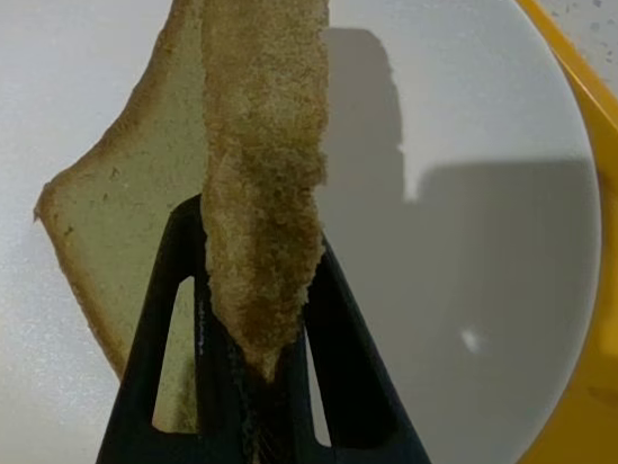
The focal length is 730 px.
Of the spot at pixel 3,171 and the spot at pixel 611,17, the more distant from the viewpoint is the spot at pixel 611,17.
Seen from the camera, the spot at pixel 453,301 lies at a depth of 21cm.
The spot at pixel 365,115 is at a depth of 22cm.
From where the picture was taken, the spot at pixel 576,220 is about 21cm away.
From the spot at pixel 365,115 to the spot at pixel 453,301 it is 6cm.
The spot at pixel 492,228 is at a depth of 21cm.
